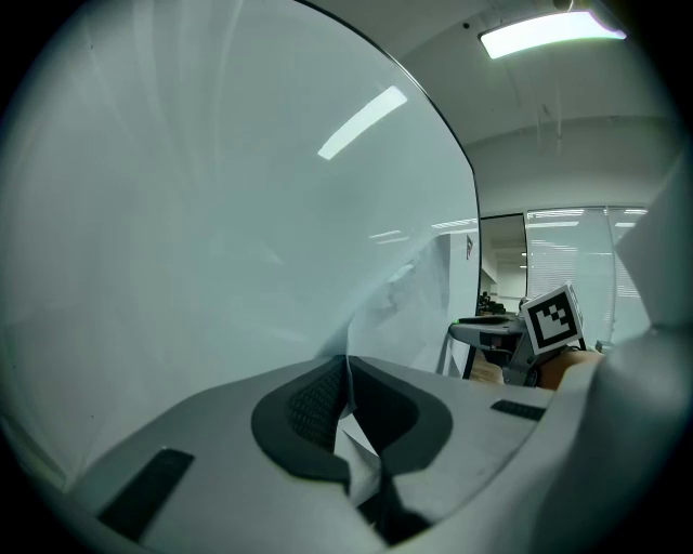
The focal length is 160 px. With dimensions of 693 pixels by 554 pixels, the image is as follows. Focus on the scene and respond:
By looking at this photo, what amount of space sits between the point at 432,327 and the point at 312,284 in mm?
181

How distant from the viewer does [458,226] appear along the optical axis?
26.9 cm

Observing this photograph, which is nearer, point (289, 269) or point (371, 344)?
point (289, 269)

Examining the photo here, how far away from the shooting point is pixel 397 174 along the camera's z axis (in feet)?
0.492

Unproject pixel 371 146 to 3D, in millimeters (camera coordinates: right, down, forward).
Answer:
(23, -122, 127)

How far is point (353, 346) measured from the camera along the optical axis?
0.426ft

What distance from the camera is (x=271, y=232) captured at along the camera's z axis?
0.275 feet

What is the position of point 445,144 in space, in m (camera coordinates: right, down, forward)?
(0.209, -0.283, 0.258)

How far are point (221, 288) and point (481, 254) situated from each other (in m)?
0.598

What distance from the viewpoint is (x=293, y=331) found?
94 mm

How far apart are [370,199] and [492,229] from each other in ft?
9.356

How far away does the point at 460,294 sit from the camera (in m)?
0.282

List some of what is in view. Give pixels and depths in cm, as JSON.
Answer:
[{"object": "paper", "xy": [403, 295], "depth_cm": 15.7}]

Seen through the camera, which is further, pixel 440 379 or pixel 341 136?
pixel 341 136

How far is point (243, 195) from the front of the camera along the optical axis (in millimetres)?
73

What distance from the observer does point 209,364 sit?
65 millimetres

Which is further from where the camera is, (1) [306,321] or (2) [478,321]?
(2) [478,321]

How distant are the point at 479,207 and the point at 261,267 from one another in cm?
61.1
